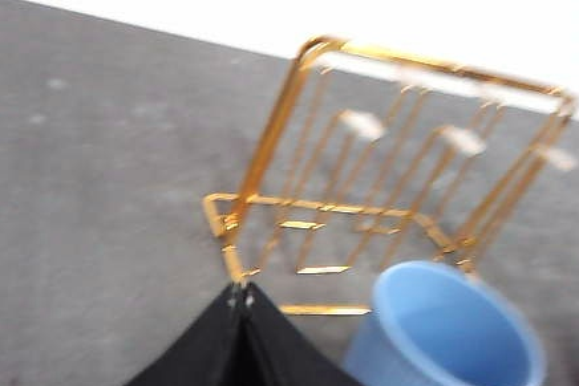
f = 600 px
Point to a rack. (444, 66)
